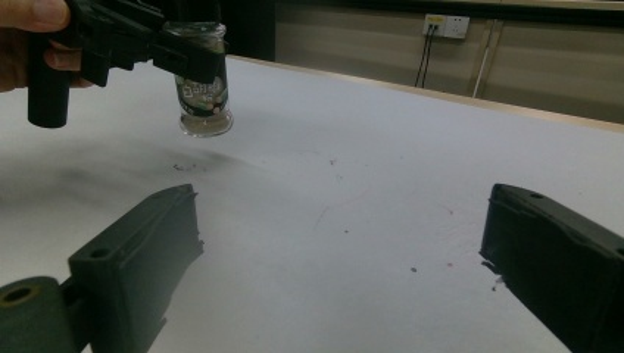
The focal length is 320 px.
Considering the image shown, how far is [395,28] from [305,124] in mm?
1255

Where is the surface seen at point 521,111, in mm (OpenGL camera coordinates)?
(295, 91, -445)

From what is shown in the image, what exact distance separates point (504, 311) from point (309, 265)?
10.0cm

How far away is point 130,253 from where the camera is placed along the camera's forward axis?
0.204 ft

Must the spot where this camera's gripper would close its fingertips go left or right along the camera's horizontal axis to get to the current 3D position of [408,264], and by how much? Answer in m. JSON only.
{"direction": "right", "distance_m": 0.046}

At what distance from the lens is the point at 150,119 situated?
353mm

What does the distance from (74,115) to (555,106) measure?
1.564 meters

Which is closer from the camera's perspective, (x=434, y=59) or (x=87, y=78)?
(x=87, y=78)

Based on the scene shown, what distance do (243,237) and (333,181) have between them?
0.285 ft

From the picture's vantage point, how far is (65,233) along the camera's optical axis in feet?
0.655

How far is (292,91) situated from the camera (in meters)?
0.438

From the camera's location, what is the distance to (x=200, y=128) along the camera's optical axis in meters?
0.243

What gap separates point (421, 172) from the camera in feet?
0.868

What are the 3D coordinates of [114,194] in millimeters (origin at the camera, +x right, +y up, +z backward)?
(-145, -14, -234)

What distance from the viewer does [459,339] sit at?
145 millimetres

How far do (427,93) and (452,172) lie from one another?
0.286 metres

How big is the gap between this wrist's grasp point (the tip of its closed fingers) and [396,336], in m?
0.080

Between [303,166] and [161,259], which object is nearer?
[161,259]

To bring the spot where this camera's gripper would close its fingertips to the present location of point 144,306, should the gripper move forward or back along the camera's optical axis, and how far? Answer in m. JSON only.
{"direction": "back", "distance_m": 0.046}

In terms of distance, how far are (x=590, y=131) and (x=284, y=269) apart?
35.9cm

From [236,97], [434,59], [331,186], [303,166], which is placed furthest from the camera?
[434,59]

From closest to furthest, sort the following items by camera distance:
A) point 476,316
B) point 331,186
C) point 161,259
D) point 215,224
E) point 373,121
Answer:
point 161,259 < point 476,316 < point 215,224 < point 331,186 < point 373,121

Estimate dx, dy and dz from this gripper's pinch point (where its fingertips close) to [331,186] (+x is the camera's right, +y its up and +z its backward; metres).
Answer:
(0.007, -0.001, -0.136)

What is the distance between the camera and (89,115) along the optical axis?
0.362 meters

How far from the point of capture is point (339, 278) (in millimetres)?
173

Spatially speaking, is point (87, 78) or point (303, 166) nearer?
point (87, 78)

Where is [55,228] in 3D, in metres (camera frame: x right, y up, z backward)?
(-0.164, -0.034, -0.203)
